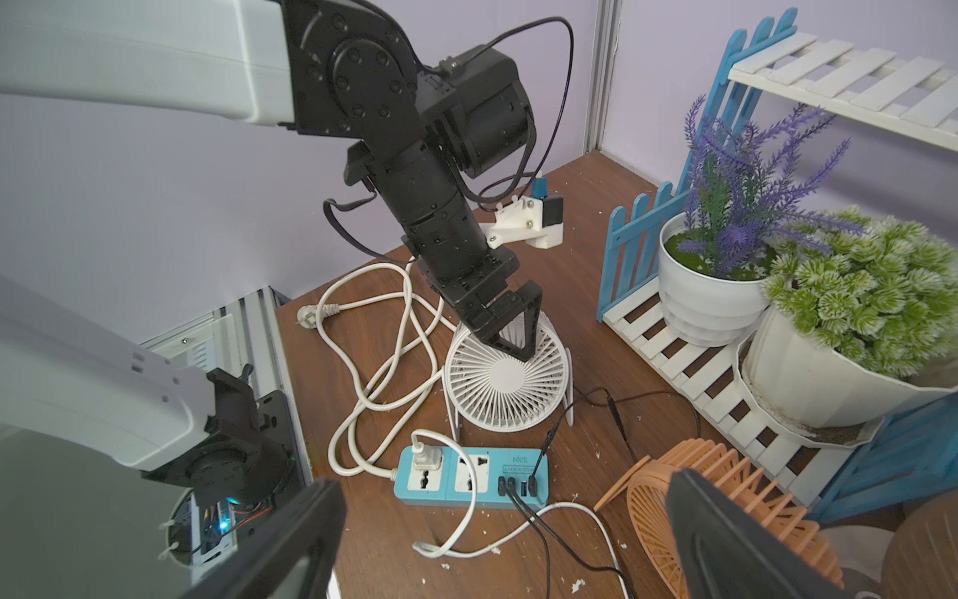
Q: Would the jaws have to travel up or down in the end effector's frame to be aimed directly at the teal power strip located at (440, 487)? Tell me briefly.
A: Move the gripper down.
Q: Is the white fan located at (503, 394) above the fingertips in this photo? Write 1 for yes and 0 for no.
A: 1.
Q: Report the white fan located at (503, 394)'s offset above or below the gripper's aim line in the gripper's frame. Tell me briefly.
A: Move the gripper 0.148 meters down.
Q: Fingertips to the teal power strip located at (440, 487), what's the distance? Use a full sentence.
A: Measured from the fingertips, the teal power strip located at (440, 487) is 0.281 meters away.
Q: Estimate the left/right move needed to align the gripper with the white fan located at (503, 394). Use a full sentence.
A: The off-center distance of the white fan located at (503, 394) from the gripper centerline is 0.016 meters to the right.
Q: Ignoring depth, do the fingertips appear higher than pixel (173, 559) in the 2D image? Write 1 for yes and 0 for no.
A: 1.
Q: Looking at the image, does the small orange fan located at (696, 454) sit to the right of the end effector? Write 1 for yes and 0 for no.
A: 1
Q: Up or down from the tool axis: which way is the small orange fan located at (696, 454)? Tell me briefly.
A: Move down.
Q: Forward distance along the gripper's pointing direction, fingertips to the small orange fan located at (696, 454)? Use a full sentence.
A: Ignoring sideways offset, the small orange fan located at (696, 454) is ahead of the fingertips along the gripper's pointing direction by 0.130 meters.
